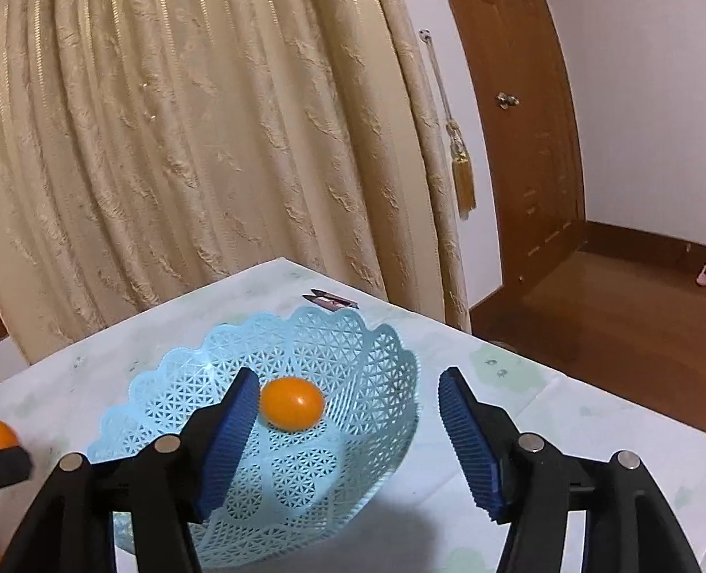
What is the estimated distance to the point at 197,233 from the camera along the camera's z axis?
659mm

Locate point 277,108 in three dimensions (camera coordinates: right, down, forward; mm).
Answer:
(-167, -397, 702)

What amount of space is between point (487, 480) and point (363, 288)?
0.865 metres

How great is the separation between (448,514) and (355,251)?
77.9 centimetres

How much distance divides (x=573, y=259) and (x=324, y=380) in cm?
214.6

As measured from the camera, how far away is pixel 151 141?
0.606 metres

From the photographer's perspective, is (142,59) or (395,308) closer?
(395,308)

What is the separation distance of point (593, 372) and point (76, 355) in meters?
1.512

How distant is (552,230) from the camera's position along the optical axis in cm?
168.0

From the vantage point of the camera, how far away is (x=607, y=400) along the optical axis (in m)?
0.171

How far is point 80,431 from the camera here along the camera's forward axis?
0.259m

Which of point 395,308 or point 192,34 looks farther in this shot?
point 192,34

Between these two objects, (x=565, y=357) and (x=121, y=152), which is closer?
(x=121, y=152)

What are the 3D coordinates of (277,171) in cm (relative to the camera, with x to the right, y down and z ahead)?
(-16.8, -25.8, 75.2)

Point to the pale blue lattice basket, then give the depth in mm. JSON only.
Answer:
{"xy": [385, 369], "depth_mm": 215}

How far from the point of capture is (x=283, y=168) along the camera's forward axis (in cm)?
74.7

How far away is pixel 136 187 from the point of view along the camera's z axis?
0.652 m

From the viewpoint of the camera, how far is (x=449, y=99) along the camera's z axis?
1.100 m
